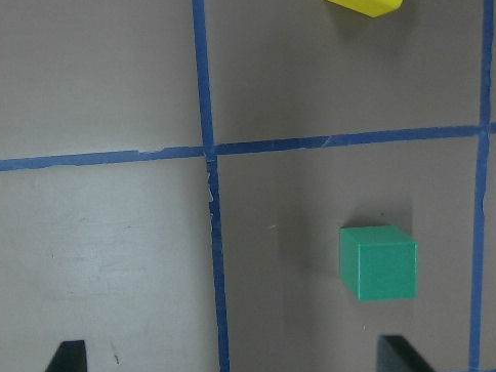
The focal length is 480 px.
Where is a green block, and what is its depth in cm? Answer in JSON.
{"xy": [378, 255], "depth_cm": 38.4}
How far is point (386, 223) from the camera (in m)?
0.431
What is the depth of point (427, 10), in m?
0.398
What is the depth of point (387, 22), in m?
0.400
